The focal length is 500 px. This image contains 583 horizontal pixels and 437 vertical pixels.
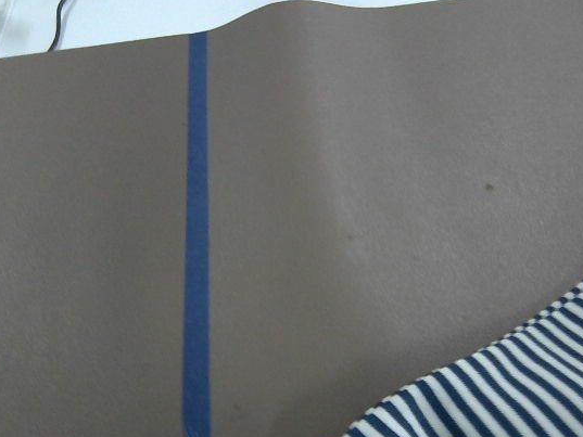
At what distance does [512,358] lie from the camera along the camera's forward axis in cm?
17.1

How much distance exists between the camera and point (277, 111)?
24.0cm

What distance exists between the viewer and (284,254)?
0.662 ft

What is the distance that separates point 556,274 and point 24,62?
28.1 cm

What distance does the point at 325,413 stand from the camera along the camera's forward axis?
170 mm

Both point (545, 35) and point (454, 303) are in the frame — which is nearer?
point (454, 303)

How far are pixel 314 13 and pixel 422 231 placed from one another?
0.138 meters

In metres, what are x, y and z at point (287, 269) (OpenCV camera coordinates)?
(-0.002, 0.020, 0.198)

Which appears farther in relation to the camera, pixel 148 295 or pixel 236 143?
pixel 236 143

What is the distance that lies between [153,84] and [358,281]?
0.487 ft

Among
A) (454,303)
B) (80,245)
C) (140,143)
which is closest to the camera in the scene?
(454,303)

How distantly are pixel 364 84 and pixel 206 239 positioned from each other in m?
0.107

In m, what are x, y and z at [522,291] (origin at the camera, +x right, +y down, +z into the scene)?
(0.085, 0.027, 0.186)

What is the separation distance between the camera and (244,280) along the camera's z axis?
19.8 cm

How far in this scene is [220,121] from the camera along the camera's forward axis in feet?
0.788

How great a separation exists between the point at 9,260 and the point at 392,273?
161mm

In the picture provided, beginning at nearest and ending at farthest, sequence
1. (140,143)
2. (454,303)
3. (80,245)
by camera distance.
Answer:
(454,303) < (80,245) < (140,143)

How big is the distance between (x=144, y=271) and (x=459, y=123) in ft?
0.496

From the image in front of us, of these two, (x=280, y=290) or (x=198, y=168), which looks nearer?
(x=280, y=290)

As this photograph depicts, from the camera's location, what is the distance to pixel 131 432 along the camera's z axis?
0.569ft

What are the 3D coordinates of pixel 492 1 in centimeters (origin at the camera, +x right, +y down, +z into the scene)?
(10.4, -11.3, 26.5)

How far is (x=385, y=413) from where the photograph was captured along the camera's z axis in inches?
6.09

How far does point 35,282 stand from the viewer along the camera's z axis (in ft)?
0.679
